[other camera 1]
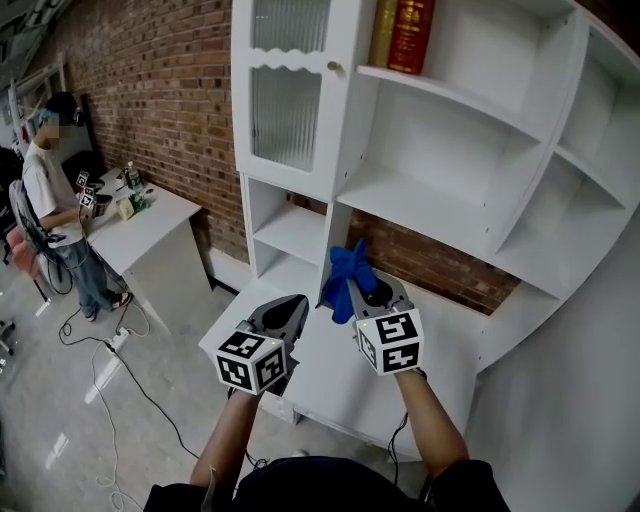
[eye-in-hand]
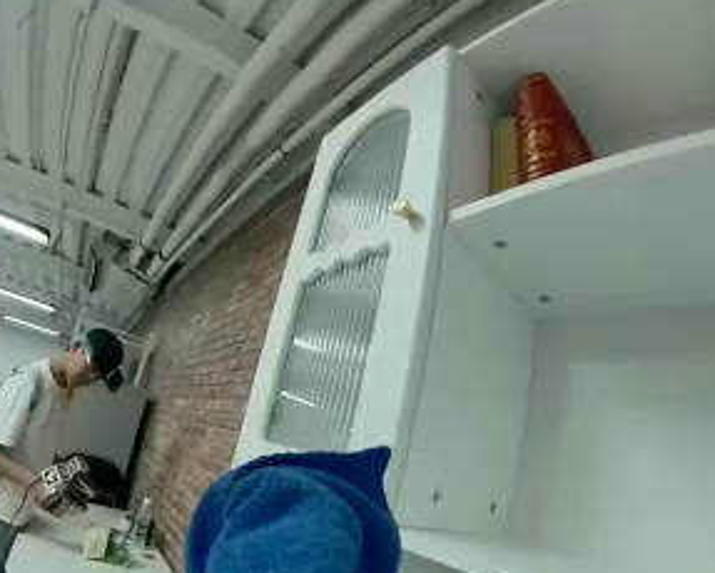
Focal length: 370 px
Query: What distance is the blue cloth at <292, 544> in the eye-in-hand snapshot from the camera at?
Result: From where the picture was taken, the blue cloth at <292, 544> in the eye-in-hand snapshot is about 7 centimeters away.
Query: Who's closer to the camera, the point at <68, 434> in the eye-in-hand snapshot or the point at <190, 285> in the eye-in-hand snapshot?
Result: Depth-wise, of the point at <68, 434> in the eye-in-hand snapshot and the point at <190, 285> in the eye-in-hand snapshot, the nearer is the point at <68, 434> in the eye-in-hand snapshot.
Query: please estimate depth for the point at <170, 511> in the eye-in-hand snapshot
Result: As far as I can tell, the point at <170, 511> in the eye-in-hand snapshot is 128 centimeters from the camera.
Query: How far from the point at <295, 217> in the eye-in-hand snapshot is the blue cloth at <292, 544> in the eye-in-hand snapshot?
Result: A string stretched from the blue cloth at <292, 544> in the eye-in-hand snapshot to the point at <295, 217> in the eye-in-hand snapshot would measure 161 centimeters.
